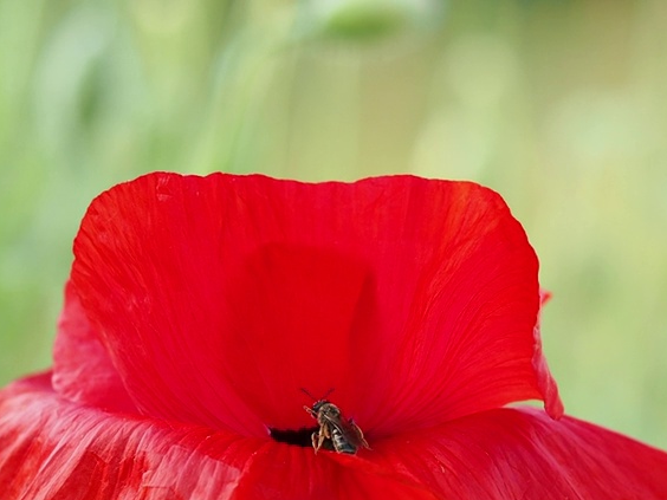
Relative to the camera, the red poppy flower seen at (246, 375) sits at a depth of 0.273 metres.
Taking its longest dimension, the crinkled red petal seen at (312, 302) measures about 0.051 metres.
From the viewpoint of this photo, the crinkled red petal seen at (312, 302) is 0.272 metres away.
